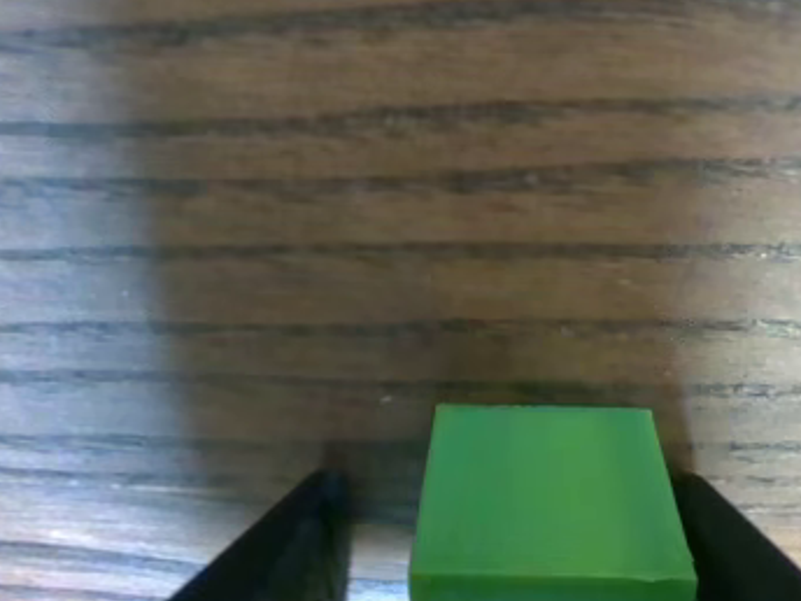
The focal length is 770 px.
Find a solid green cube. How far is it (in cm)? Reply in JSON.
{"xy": [555, 576], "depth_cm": 6.9}
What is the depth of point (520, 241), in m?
0.086
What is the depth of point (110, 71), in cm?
7.9
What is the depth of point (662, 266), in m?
0.087
